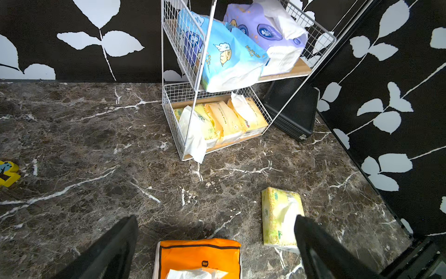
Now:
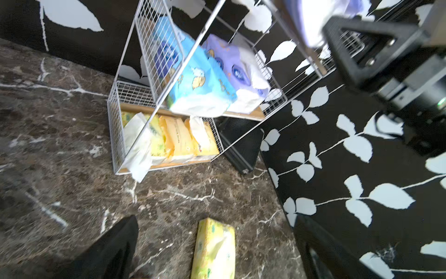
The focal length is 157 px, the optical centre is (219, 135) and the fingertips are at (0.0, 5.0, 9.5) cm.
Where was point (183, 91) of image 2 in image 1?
[214, 70]
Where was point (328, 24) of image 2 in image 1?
out of view
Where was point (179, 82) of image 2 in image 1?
[208, 63]
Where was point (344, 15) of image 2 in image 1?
out of view
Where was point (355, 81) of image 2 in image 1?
out of view
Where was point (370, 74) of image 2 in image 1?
out of view
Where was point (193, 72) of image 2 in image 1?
[218, 49]
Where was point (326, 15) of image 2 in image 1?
out of view
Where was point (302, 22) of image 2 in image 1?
out of view
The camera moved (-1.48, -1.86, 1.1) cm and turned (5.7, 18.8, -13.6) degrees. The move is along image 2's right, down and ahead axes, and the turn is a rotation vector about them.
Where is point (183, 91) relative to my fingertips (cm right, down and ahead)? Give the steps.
Same point in image 1: (214, 70)
Lens distortion: small, but non-square pixels can throw off triangulation
Estimated depth ≈ 21.1 cm
Right of the camera ≈ -4.8 cm
Down from the camera ≈ -5.5 cm
From the fingertips = (right, down, depth) − fingertips = (-4.8, -5.5, 21.1) − (0.0, 5.0, 9.5) = (-4.8, -10.5, 11.6) cm
Between the fingers? no
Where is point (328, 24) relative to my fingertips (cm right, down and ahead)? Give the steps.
Same point in image 1: out of view, so can't triangulate
Estimated depth ≈ 17.6 cm
Right of the camera ≈ 12.4 cm
Down from the camera ≈ -11.7 cm
From the fingertips = (right, down, depth) − fingertips = (12.4, -11.7, 17.6) − (0.0, 5.0, 9.5) = (12.4, -16.7, 8.1) cm
Between the fingers? no
